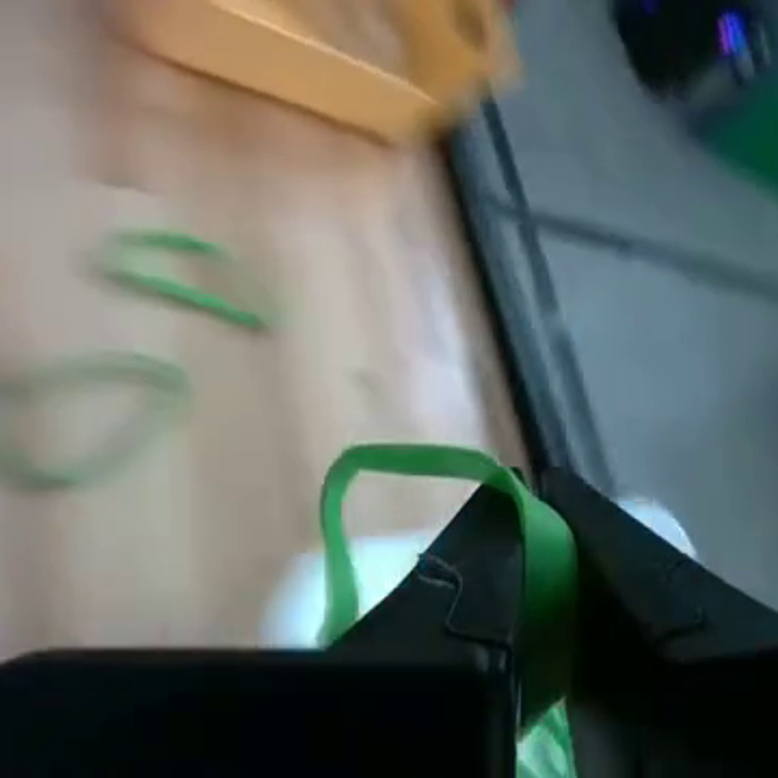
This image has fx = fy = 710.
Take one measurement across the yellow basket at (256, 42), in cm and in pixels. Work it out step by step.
True size ≈ 16.9 cm
Opposite edges: (197, 71), (515, 71)
Apparent size = 515 − 197 = 318 px
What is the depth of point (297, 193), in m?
0.362
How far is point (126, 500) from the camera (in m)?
0.252
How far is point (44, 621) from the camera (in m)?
0.222
